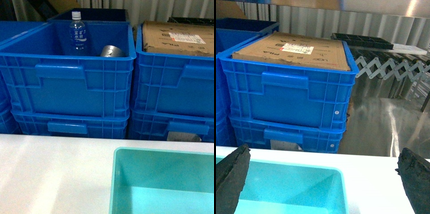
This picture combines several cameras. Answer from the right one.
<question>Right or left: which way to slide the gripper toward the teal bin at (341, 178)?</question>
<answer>right</answer>
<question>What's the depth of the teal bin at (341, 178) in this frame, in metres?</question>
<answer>0.269 m</answer>
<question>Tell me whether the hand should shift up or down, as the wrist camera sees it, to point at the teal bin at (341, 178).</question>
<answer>down</answer>
